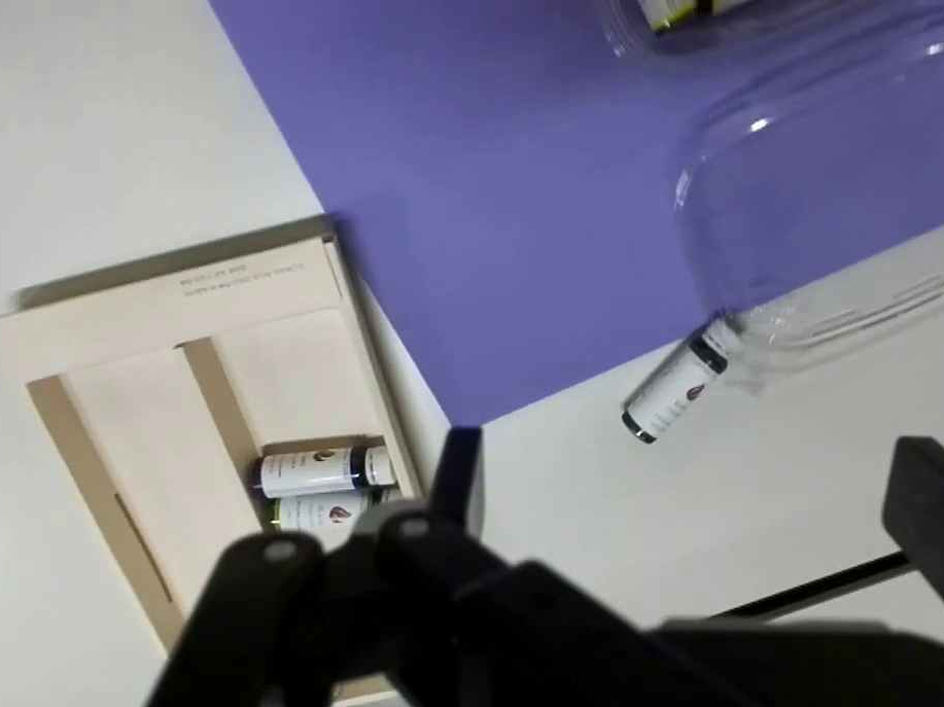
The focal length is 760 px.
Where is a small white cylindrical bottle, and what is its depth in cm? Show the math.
Location: (673, 394)
Edge pixels: (630, 431), (732, 329)
Size in pixels = √((732 − 630)² + (431 − 329)²) = 144 px
Physical size ≈ 7.9 cm
Distance = focal length × physical size ÷ size in pixels = 760 × 7.9 ÷ 144 = 41.7 cm
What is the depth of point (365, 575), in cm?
11.3
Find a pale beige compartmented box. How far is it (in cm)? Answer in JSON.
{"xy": [165, 310], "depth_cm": 37.9}
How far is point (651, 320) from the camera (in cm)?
41.8
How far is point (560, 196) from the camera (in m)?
0.391
